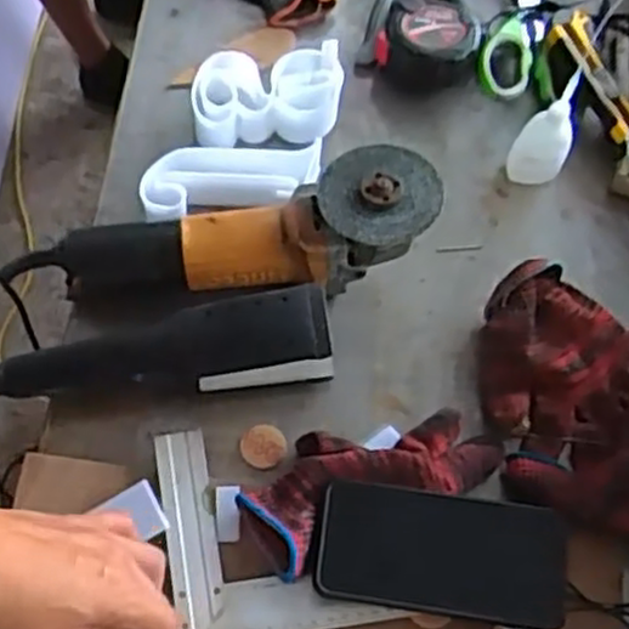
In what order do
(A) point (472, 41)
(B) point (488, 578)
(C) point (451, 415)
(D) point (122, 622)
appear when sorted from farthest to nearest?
1. (A) point (472, 41)
2. (C) point (451, 415)
3. (B) point (488, 578)
4. (D) point (122, 622)

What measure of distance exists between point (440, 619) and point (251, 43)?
20.68 inches

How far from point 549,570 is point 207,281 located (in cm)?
31.6

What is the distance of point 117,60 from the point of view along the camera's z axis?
1663 millimetres

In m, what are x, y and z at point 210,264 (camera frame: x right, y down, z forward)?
(-0.078, -0.037, 0.655)

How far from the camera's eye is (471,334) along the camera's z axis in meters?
0.700

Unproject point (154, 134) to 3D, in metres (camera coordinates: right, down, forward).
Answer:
(-0.138, -0.153, 0.760)

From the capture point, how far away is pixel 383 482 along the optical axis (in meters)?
0.591

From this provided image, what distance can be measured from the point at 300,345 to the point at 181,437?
10.7 centimetres

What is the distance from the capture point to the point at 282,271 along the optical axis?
0.663 metres

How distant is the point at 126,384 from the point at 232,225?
0.143 meters

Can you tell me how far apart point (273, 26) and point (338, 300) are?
0.280 meters

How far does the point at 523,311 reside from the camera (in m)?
0.680

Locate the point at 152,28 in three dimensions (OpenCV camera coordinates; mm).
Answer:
(-150, -261, 826)

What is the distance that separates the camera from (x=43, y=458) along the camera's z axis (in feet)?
1.972

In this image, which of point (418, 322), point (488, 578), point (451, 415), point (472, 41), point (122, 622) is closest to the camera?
point (122, 622)

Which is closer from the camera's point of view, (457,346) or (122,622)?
(122,622)

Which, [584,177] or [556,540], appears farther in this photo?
[584,177]

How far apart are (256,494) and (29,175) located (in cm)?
118.8

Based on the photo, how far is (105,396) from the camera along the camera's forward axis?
638 mm

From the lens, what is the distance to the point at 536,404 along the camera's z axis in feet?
2.167

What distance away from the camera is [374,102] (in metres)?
0.813

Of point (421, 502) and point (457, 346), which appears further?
point (457, 346)
